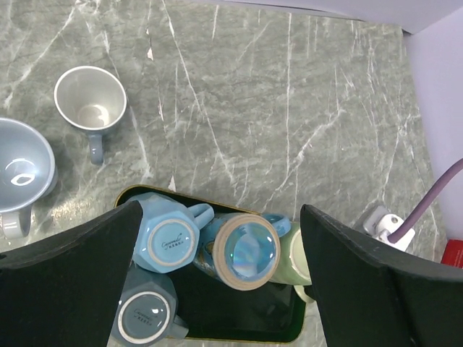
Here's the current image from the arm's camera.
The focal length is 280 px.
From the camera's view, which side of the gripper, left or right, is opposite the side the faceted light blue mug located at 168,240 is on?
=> Right.
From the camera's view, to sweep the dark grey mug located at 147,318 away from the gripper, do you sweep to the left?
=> Yes.
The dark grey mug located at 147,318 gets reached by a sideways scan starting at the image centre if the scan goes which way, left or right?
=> Left.
